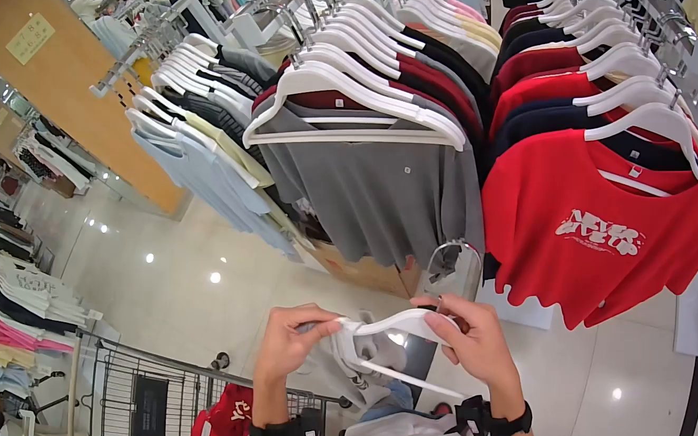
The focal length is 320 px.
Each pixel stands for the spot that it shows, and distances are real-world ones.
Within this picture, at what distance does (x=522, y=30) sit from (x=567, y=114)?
267 mm

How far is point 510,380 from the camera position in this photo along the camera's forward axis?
0.309 m

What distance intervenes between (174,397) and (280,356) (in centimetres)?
98.9

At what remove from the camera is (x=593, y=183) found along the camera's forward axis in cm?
35.0

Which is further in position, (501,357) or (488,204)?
(488,204)

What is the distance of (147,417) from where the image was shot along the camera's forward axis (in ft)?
2.744

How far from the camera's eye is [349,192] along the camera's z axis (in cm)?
69.9

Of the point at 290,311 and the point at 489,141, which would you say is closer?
the point at 290,311

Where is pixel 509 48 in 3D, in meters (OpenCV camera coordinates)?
(0.295, -0.316, 0.480)

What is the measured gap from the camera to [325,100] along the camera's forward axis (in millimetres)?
502

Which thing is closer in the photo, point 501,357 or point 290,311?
point 501,357

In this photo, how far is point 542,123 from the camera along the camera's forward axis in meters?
0.355

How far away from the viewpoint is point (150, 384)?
91.0 centimetres

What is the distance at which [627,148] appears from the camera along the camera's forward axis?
1.047 ft

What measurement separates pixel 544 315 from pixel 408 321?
1165mm

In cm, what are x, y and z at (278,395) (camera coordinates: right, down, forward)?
(-9.2, 23.3, 37.4)

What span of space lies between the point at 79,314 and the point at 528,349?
2651 millimetres

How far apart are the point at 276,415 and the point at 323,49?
19.71 inches

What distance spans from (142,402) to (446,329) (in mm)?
1135

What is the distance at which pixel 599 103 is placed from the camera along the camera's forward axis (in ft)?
0.950

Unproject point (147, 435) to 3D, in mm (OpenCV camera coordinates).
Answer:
(-725, 776, 801)
